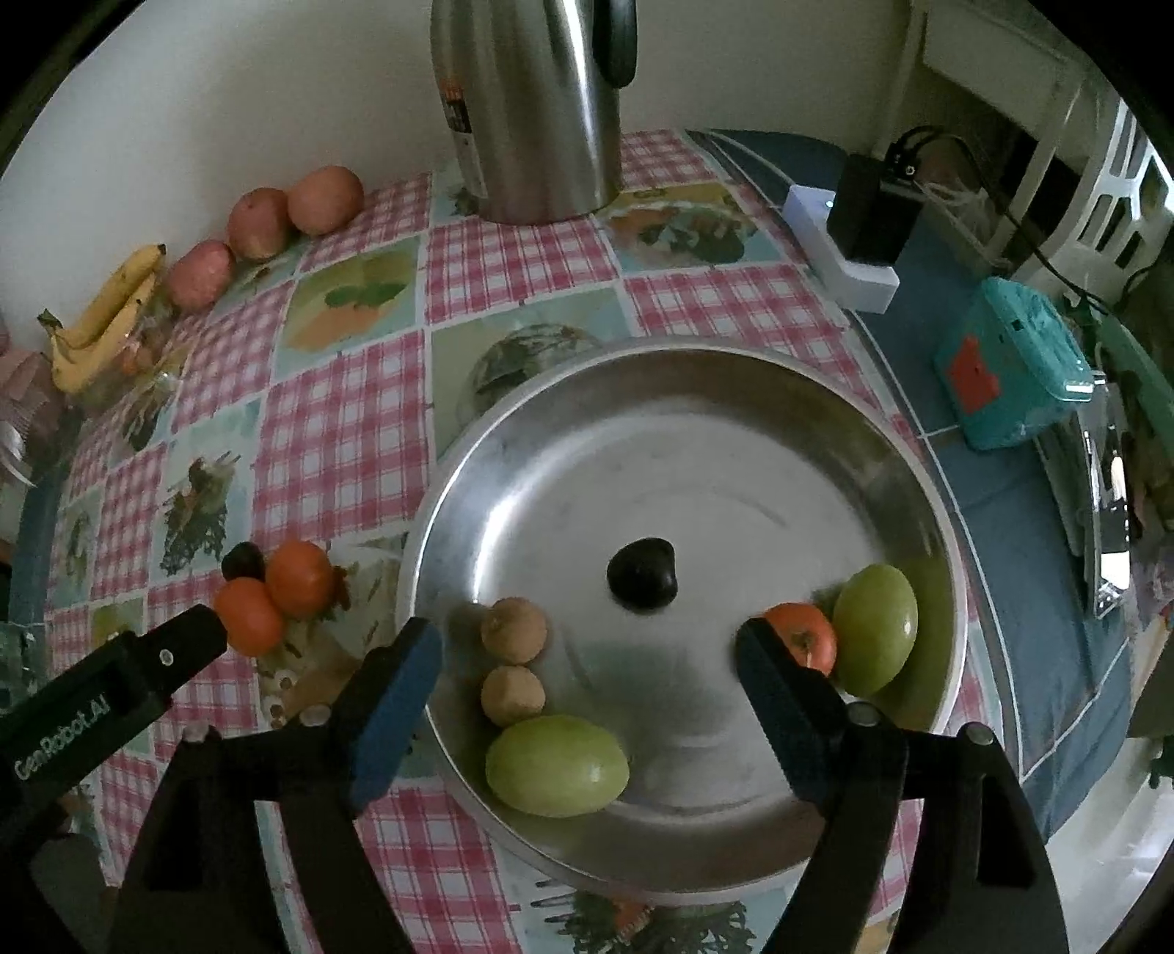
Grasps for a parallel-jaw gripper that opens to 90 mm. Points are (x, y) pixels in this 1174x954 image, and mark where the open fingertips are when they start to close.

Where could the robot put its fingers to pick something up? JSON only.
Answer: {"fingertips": [[583, 562], [700, 591]]}

